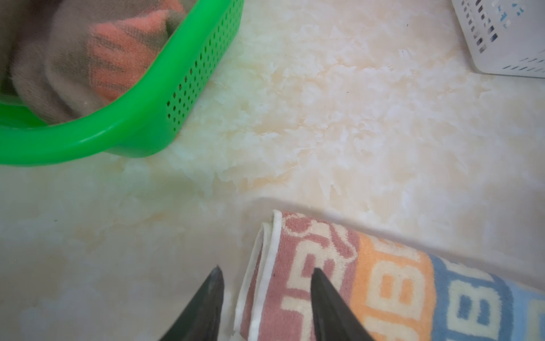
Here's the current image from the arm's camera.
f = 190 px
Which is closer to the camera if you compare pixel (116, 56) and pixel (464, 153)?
Closer: pixel (116, 56)
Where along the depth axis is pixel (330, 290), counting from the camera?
Around 76 mm.
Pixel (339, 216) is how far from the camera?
Pixel (339, 216) sits about 176 mm away.
